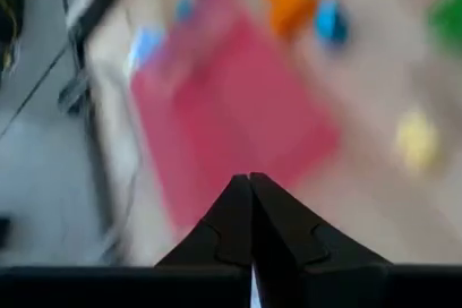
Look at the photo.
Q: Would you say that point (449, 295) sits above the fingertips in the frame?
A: No.
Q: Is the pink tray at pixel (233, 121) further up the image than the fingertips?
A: Yes.
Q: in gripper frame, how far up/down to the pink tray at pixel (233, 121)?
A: Down by 9.2 centimetres.
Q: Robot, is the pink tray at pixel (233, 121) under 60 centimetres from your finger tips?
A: Yes.
